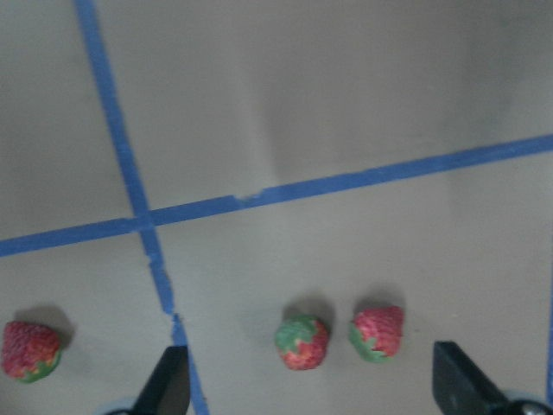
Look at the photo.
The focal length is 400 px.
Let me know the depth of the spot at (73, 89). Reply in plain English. The spot at (73, 89) is at a depth of 0.209 metres.
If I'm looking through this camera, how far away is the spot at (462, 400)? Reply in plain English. Seen from the camera, the spot at (462, 400) lies at a depth of 0.122 metres.
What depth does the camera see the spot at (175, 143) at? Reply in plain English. The z-distance from the camera to the spot at (175, 143) is 0.219 metres.
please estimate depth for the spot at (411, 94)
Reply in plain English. The range from the camera to the spot at (411, 94) is 0.214 metres.
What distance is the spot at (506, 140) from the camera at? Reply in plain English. The spot at (506, 140) has a depth from the camera of 0.223 metres.
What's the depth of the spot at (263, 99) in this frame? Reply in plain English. The distance between the camera and the spot at (263, 99) comes out to 0.213 metres.
